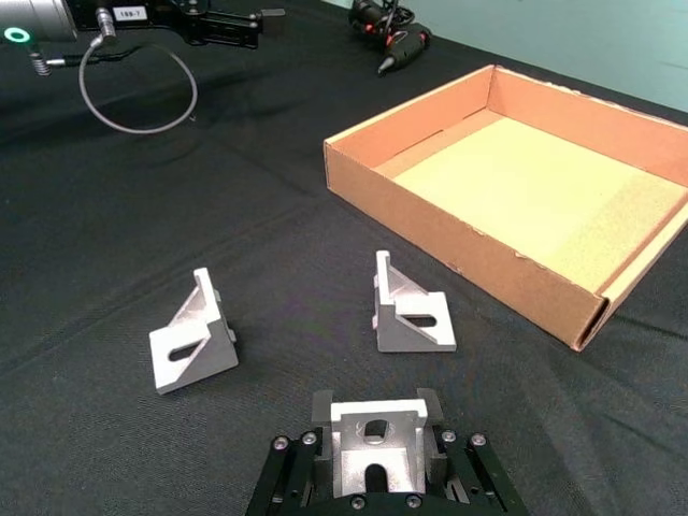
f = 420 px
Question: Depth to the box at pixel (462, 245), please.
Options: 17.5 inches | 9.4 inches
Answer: 9.4 inches

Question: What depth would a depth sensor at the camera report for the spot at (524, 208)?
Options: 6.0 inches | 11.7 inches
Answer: 11.7 inches

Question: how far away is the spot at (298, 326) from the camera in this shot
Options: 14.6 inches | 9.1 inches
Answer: 9.1 inches

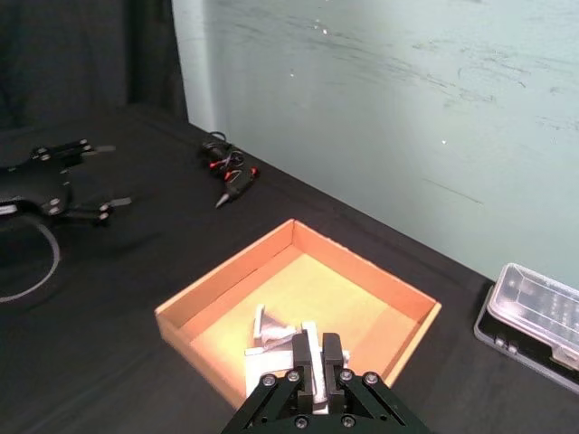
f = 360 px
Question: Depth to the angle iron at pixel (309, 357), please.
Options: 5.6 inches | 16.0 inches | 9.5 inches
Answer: 5.6 inches

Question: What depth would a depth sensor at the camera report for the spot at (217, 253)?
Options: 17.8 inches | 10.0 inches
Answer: 17.8 inches

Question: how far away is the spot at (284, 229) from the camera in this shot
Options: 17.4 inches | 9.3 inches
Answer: 17.4 inches

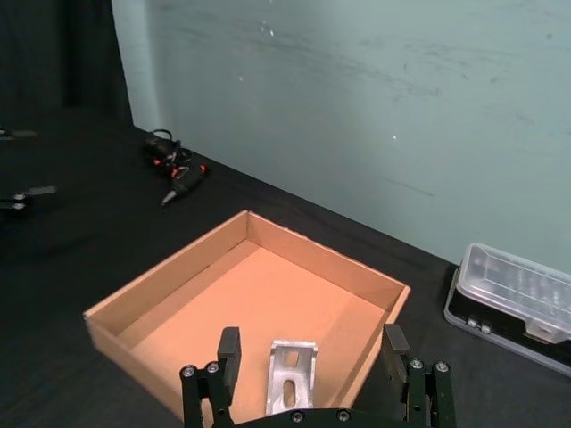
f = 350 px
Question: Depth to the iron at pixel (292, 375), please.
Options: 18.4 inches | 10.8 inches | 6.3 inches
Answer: 10.8 inches

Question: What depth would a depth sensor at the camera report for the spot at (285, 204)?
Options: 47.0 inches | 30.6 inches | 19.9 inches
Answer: 19.9 inches

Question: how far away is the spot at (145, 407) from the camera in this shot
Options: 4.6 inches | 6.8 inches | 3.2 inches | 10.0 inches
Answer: 10.0 inches

